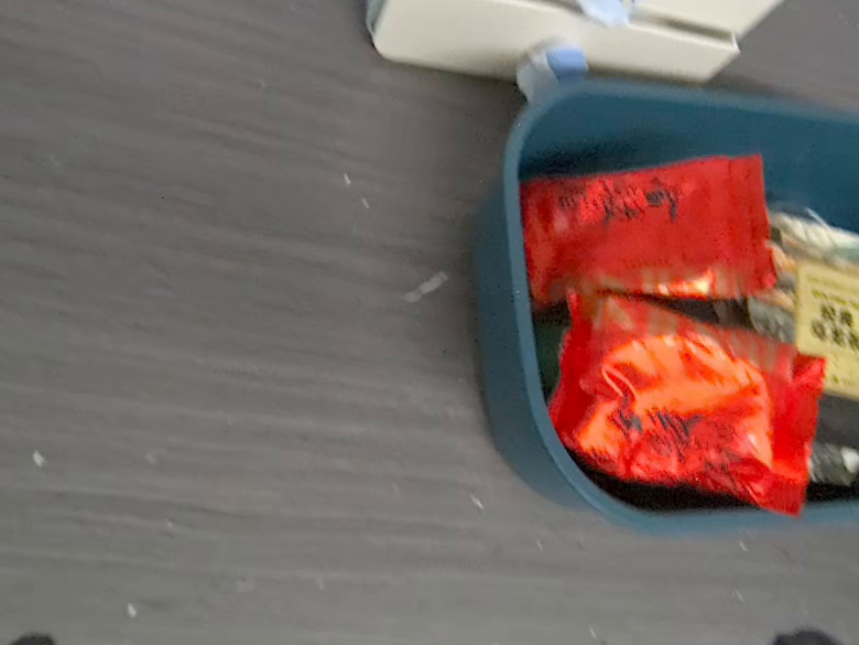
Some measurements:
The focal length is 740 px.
From this view, does the crinkled red tea bag located at (x=684, y=402) appear wider than 4.5 inches?
No.

Within the camera frame, is the storage box located at (x=852, y=168) situated up or down from the crinkled red tea bag located at (x=684, y=402)?
up

To end up at the storage box located at (x=852, y=168), should the crinkled red tea bag located at (x=684, y=402) be nudged left or right?
right

